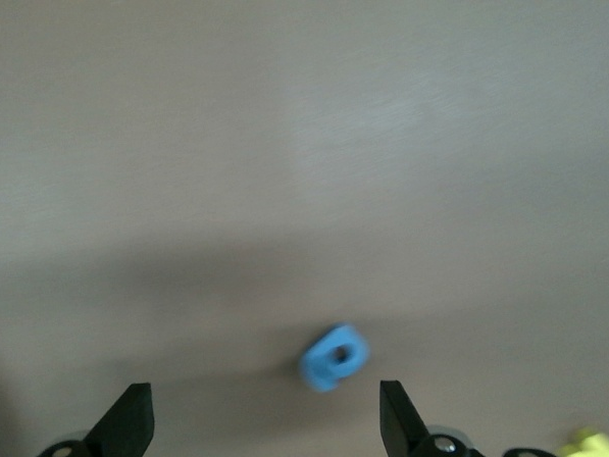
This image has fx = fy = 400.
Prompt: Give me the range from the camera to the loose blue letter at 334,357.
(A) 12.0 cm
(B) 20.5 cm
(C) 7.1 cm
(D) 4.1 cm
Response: B

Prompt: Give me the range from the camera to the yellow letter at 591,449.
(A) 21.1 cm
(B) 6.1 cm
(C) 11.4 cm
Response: A

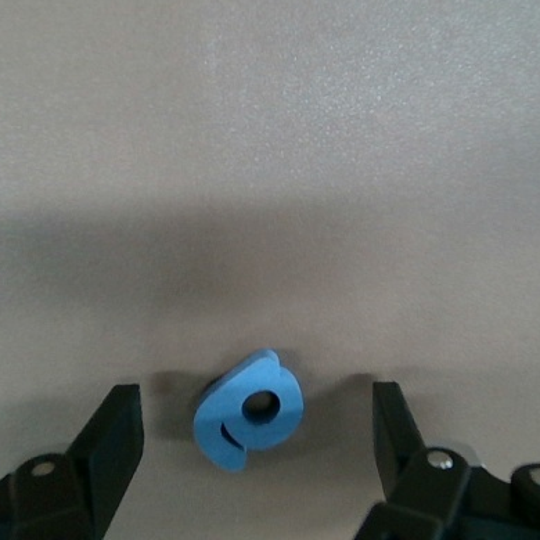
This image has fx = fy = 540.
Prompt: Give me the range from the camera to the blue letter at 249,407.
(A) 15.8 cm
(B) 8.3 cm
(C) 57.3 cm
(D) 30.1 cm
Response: A

